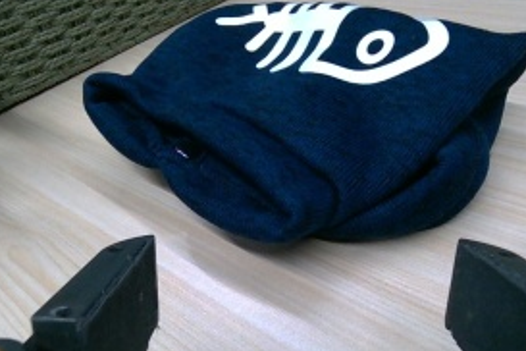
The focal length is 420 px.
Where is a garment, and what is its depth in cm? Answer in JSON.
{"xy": [316, 114], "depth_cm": 19.0}
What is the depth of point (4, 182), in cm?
26.6
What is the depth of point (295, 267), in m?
0.183
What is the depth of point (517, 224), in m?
0.181
